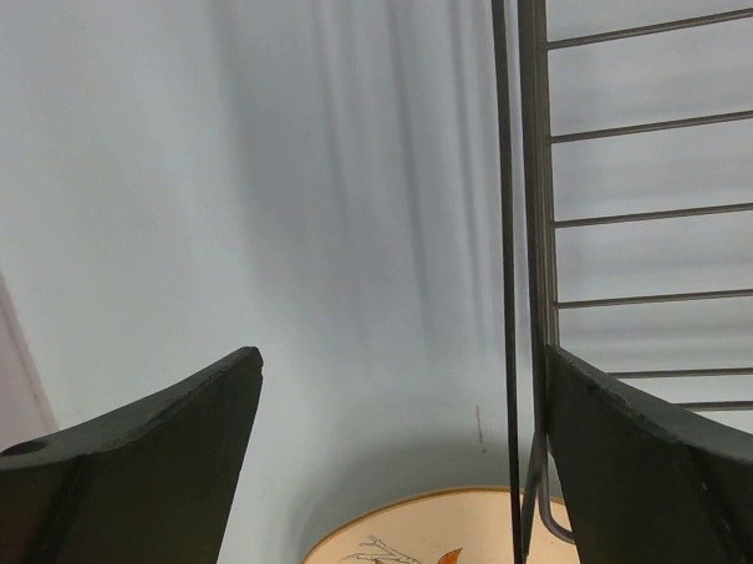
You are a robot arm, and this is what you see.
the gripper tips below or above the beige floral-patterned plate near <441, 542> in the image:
above
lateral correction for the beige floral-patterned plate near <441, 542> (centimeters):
right: 2.1
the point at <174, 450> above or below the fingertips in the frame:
below
